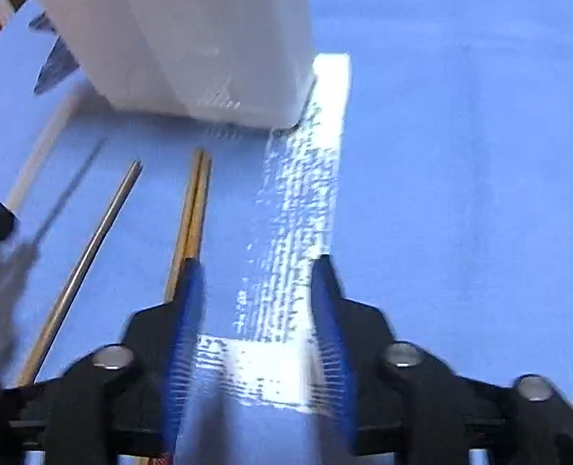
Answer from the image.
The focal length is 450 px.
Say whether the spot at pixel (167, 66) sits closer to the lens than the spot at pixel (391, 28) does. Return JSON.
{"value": true}
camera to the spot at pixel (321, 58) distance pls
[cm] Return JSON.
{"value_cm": 26.2}
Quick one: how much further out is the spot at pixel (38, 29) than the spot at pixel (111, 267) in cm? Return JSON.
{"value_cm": 13.4}
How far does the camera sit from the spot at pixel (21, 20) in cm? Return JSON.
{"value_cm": 37.2}
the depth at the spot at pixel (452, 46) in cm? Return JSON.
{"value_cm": 24.9}
